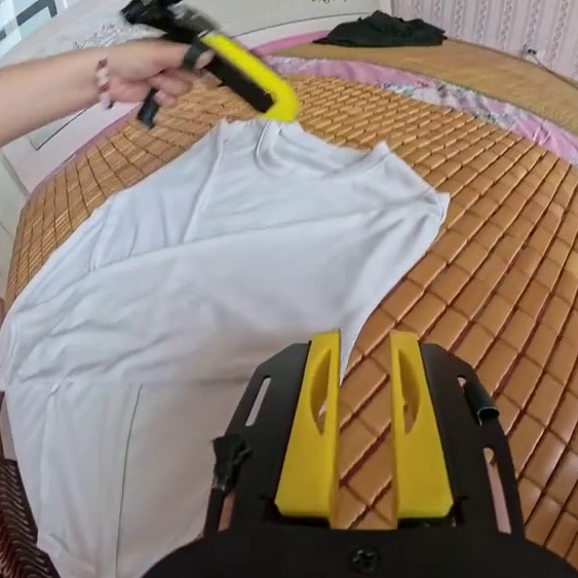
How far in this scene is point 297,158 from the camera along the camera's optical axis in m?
0.381

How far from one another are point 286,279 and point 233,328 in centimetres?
6.3

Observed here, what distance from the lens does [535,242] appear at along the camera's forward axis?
22.4 cm

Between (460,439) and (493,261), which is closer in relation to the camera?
(460,439)

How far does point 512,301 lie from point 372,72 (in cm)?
72.5

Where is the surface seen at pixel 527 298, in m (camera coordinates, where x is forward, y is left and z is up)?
(0.193, -0.204, -0.001)

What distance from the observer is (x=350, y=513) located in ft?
0.464

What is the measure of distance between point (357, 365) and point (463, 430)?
14.2 cm

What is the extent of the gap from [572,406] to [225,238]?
361 millimetres

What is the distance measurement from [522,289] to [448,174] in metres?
0.182

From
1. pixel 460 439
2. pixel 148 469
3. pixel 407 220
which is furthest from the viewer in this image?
pixel 407 220

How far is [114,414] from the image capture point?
0.746 ft

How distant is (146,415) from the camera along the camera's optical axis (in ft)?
0.718

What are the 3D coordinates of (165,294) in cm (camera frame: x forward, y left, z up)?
(28.9, 12.6, -0.2)

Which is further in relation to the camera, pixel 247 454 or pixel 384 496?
pixel 384 496

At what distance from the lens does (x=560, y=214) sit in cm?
24.0

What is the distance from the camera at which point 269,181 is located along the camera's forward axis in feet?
1.193

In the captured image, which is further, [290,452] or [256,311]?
[256,311]

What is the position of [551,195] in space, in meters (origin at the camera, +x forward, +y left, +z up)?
(0.261, -0.325, 0.140)

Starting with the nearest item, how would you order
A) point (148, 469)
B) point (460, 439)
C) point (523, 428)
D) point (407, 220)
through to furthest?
point (460, 439)
point (523, 428)
point (148, 469)
point (407, 220)

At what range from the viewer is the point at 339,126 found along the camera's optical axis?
436 millimetres

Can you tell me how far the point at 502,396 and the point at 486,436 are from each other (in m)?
0.145

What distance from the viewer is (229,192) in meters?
0.369
